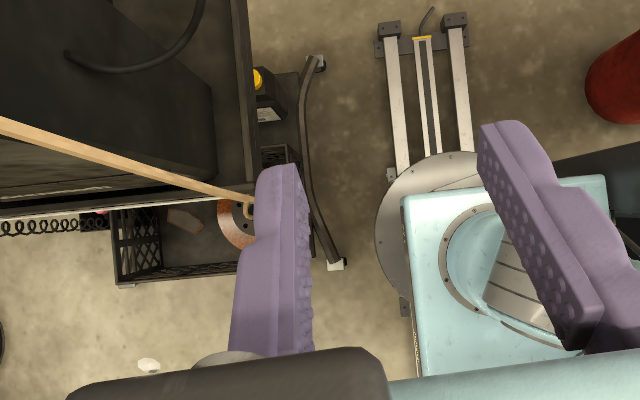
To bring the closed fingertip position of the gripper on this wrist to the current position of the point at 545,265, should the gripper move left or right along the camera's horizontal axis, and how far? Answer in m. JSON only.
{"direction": "right", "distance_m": 0.048}

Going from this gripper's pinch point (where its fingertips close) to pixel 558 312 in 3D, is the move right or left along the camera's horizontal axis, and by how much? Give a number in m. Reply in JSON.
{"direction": "right", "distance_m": 0.050}

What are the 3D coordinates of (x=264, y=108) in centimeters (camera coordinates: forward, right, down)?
(106.9, -14.4, -23.7)

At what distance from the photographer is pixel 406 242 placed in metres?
0.64

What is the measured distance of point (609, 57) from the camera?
3.819 ft

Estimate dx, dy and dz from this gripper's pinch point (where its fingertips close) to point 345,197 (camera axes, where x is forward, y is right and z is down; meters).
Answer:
(1.222, 0.087, -0.003)

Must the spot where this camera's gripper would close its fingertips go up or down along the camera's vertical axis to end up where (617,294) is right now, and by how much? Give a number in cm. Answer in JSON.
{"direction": "down", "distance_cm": 2.1}

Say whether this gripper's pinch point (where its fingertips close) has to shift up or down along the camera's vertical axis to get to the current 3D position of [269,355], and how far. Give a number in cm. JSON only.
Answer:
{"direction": "down", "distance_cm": 3.3}

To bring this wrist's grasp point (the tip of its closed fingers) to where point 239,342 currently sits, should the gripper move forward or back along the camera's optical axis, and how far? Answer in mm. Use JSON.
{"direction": "back", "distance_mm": 41}

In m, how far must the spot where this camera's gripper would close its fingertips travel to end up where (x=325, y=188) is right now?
1.23

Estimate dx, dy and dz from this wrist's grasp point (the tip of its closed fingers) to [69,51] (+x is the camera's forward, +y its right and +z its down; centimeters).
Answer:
(14.2, -15.3, -8.8)

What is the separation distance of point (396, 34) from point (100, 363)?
1.46m

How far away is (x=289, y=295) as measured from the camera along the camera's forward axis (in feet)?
0.27

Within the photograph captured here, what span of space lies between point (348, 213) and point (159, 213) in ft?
1.93

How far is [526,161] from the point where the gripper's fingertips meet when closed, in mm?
57

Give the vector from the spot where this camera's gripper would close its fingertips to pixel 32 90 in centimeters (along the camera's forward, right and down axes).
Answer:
(11.3, -15.7, -5.6)

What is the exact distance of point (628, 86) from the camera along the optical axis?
3.565 ft

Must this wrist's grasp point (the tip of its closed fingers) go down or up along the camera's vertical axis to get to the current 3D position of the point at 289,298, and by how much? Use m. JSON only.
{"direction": "down", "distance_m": 0.025}

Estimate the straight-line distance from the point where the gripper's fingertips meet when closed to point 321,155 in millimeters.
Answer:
1240

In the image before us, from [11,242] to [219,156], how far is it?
4.312 feet
